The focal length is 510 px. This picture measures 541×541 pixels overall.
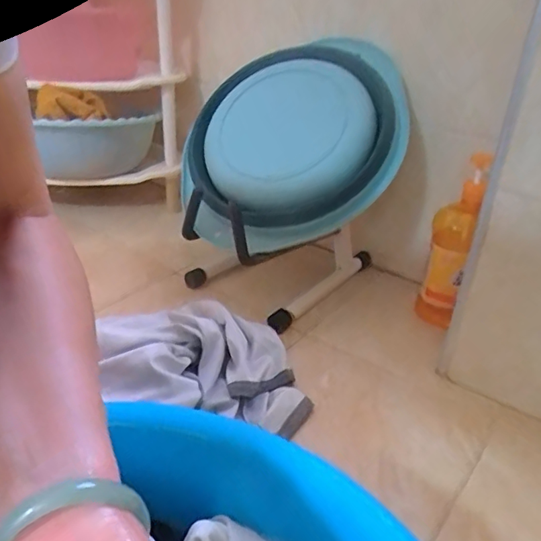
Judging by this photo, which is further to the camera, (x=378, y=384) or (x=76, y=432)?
(x=378, y=384)

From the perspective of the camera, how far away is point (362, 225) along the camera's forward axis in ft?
3.569

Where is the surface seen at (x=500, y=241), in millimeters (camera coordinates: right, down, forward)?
(281, -35, 625)

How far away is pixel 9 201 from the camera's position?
0.313m

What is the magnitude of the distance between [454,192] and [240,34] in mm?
515

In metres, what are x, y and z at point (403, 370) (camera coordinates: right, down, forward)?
(0.195, 0.146, 0.748)

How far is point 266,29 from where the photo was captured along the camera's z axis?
96.4 cm

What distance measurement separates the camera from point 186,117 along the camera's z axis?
115.2 cm

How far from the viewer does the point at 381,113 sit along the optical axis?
2.510 feet

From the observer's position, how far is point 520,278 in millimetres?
624

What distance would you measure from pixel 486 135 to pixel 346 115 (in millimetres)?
208

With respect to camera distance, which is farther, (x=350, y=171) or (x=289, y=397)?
(x=350, y=171)

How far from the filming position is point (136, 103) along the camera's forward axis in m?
1.075

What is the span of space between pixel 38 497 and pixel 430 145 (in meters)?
0.825

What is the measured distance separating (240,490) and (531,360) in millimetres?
440

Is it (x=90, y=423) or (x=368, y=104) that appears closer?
(x=90, y=423)

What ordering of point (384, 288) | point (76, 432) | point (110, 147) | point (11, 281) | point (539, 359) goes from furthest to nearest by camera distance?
1. point (110, 147)
2. point (384, 288)
3. point (539, 359)
4. point (11, 281)
5. point (76, 432)

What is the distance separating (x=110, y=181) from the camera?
3.552 ft

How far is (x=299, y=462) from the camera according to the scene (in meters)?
0.388

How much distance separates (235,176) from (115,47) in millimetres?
482

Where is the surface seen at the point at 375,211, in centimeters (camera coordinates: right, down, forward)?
(21.7, -12.1, 105.2)

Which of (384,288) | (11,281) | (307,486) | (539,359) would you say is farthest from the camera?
(384,288)

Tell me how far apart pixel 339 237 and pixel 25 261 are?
694 mm
